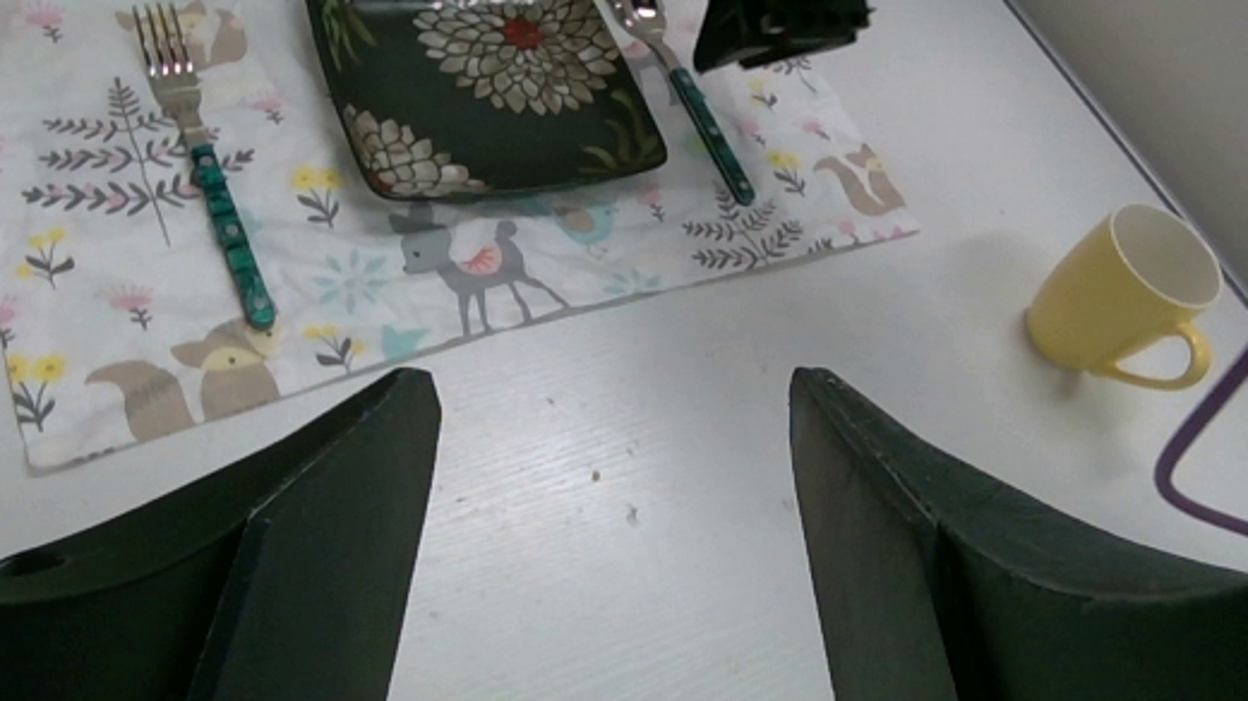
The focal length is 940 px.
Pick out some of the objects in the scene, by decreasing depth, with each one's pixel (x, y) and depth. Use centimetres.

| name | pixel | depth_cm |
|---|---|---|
| yellow mug | [1143, 274] | 59.4 |
| fork with green handle | [174, 82] | 52.9 |

